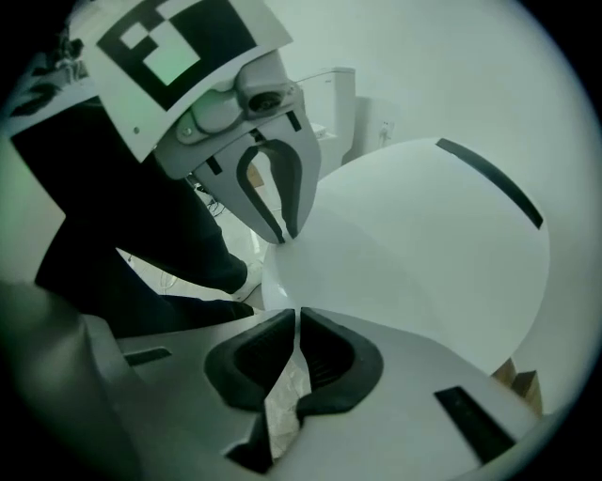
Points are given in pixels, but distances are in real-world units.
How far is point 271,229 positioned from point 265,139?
0.244 feet

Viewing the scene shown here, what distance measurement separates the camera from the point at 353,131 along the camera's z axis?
63.3 centimetres

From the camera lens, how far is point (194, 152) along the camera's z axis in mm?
74

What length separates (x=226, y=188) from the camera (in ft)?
0.311

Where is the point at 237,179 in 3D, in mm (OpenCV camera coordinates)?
(-46, -43, 95)

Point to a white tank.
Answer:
[334,99]

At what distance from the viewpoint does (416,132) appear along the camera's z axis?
400mm

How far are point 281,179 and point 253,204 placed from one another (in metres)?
0.048

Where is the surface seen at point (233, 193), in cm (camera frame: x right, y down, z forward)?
(-5.0, -3.4, 9.9)

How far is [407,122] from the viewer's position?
1.333ft

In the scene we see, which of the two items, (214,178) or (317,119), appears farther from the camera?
(317,119)

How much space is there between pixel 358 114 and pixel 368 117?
7.4 cm

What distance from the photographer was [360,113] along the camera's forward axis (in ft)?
1.932

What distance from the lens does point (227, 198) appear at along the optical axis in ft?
0.325

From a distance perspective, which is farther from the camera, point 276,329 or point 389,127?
point 389,127

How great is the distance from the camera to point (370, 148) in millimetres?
674

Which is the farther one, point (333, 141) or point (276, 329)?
point (333, 141)

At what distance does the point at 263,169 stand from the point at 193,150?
2.325ft
